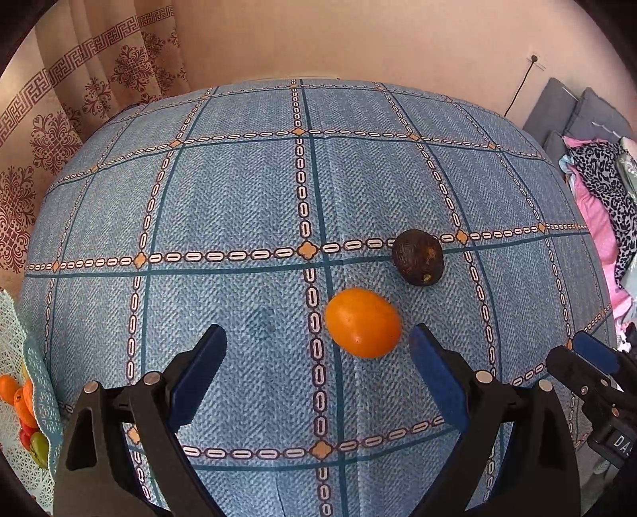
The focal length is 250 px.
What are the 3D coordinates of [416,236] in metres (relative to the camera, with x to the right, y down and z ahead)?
(0.065, -0.015, 0.148)

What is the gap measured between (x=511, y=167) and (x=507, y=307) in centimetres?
19.4

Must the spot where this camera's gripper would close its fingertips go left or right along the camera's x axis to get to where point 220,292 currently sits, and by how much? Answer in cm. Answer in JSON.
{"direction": "left", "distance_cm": 6.0}

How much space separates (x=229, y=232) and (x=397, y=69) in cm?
99.1

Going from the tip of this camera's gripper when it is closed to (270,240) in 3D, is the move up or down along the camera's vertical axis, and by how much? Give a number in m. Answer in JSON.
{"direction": "up", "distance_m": 0.049}

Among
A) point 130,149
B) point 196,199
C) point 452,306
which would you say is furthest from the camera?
point 130,149

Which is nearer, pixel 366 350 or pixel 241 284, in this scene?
pixel 366 350

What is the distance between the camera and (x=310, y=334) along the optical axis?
143 mm

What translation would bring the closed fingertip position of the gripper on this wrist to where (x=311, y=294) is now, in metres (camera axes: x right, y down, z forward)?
(-0.002, -0.014, 0.022)

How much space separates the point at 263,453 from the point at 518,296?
0.738 ft

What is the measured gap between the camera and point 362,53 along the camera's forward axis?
0.655m

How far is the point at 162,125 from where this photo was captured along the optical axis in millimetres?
222

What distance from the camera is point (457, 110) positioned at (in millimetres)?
275

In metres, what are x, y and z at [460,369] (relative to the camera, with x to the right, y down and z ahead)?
(0.053, 0.040, 0.072)

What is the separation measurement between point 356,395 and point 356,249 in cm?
9.4

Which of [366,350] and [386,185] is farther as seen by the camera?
[386,185]

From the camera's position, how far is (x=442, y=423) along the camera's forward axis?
0.119 metres

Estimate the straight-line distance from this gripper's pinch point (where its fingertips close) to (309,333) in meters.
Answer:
0.016

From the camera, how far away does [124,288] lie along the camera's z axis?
0.141 m

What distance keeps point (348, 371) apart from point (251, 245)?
103 millimetres

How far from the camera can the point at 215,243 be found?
16.1 centimetres

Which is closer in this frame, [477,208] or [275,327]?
[275,327]

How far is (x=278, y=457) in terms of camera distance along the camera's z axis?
0.356 ft

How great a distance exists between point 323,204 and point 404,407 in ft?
0.495

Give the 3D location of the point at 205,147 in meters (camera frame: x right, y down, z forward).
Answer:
(-0.106, -0.109, 0.200)

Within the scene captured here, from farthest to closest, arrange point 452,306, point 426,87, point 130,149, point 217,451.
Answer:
point 426,87
point 130,149
point 452,306
point 217,451

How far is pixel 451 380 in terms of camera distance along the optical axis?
0.068 metres
